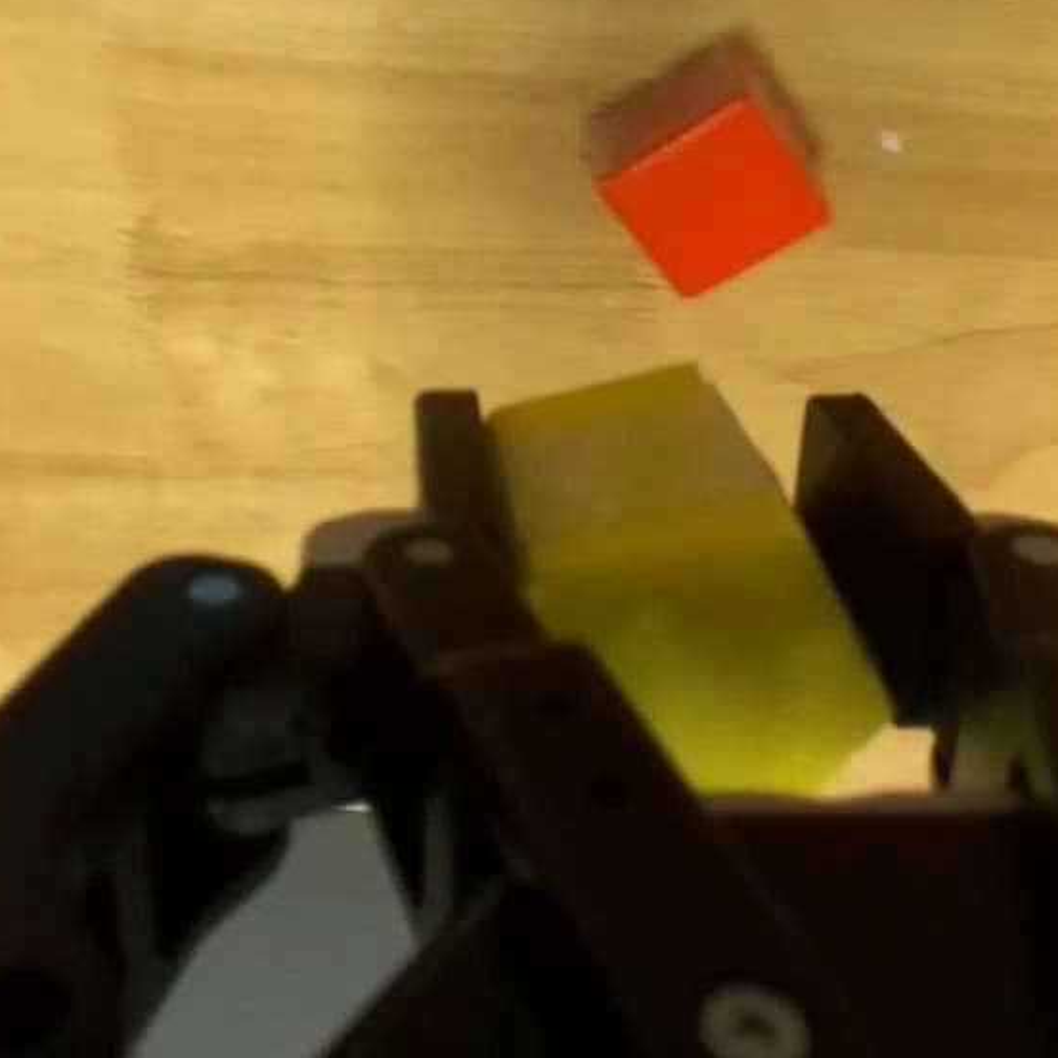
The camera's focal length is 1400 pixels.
Question: Please report the distance between the lens and the yellow block at column 666, row 557.
Options: 25 centimeters | 14 centimeters
Answer: 14 centimeters

Question: What gripper opening do I need for the red block at column 701, row 146?
Options: 11 centimeters | 17 centimeters | 5 centimeters | 7 centimeters
Answer: 5 centimeters

Question: What is the depth value of the red block at column 701, row 146?
Options: 32 centimeters | 20 centimeters
Answer: 32 centimeters

